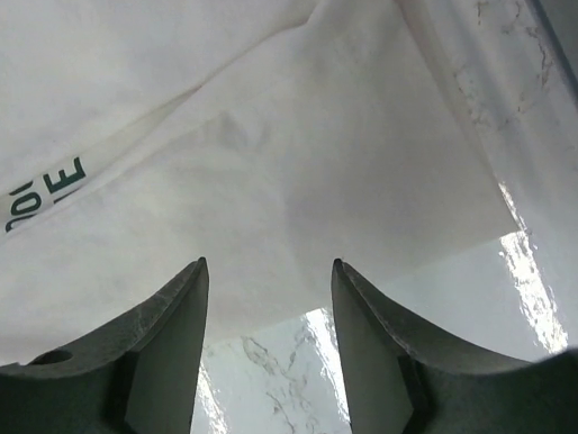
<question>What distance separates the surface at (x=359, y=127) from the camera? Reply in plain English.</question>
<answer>The camera's distance to the surface at (x=359, y=127) comes out to 18.9 cm.</answer>
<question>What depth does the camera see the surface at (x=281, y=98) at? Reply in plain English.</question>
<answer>In camera coordinates, the surface at (x=281, y=98) has a depth of 19.8 cm.</answer>
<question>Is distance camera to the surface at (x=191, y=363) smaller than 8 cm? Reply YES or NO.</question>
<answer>NO</answer>
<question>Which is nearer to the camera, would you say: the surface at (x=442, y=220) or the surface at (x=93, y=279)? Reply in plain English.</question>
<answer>Measured from the camera, the closer of the surface at (x=442, y=220) and the surface at (x=93, y=279) is the surface at (x=442, y=220).</answer>
